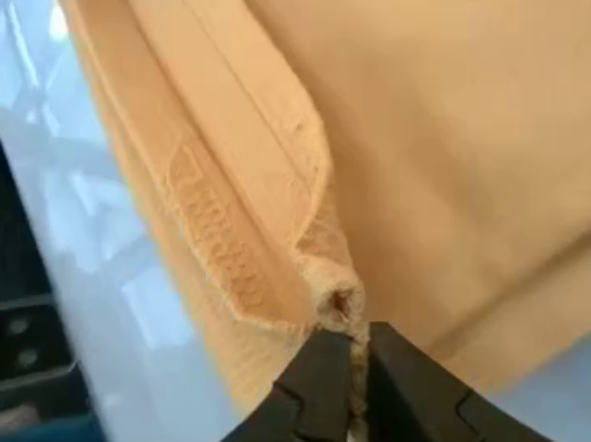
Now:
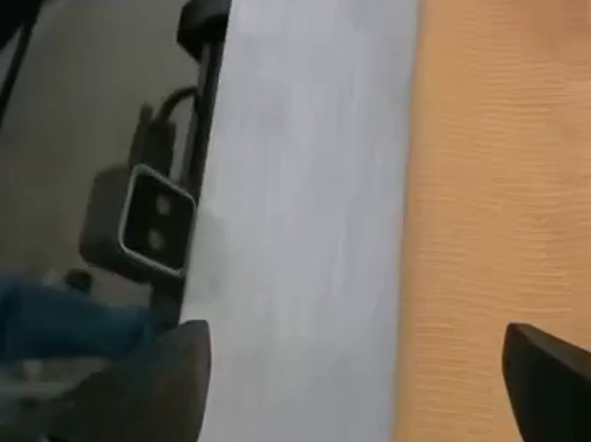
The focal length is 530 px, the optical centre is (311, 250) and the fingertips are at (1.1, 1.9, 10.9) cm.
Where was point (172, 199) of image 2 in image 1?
[27, 314]
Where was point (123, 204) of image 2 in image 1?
out of view
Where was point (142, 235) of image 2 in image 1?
[12, 362]
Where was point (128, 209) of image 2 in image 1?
out of view
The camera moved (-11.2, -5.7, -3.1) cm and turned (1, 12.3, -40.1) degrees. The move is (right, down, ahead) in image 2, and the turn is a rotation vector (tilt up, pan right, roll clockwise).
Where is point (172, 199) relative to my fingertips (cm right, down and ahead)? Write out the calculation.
Same point in image 1: (27, 314)
Lens distortion: small
With the camera's turn undone = (27, 314) rotated by (-1, -12.3, 40.1) degrees = (-104, 62)
Disparity in x = -104 - 172 = -276 px
Pixels from centre = -104 - 311 = -415 px
Depth = (focal length * move right - pixels from centre * move ahead) / disparity = (530 * (-11.2) - (-415) * (-3.1)) / (-276) = (-5936 - 1286.5) / (-276) = -7222.5 / (-276) = 26.2 cm
Right of the camera = (x - centre x) * depth / focal length = (172 - 311) * 26.2 / 530 = -6.9 cm
Down from the camera = (y - centre y) * depth / focal length = (199 - 250) * 26.2 / 530 = -2.5 cm
Offset = (right, down, depth) - fingertips = (-6.9, -2.5, 26.2) - (1.1, 1.9, 10.9) = (-8.0, -4.4, 15.3) cm
Would the fingertips close on that exact spot? no
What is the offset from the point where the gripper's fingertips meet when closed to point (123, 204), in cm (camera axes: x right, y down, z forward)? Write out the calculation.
Same point in image 1: out of view, so can't triangulate
Depth: about 23.4 cm
Right of the camera = (x - centre x) * depth / focal length = (123 - 311) * 23.4 / 530 = -8.3 cm
Down from the camera = (y - centre y) * depth / focal length = (204 - 250) * 23.4 / 530 = -2.0 cm
Offset = (right, down, depth) - fingertips = (-8.3, -2.0, 23.4) - (1.1, 1.9, 10.9) = (-9.4, -3.9, 12.5) cm
Would the fingertips close on that exact spot? no
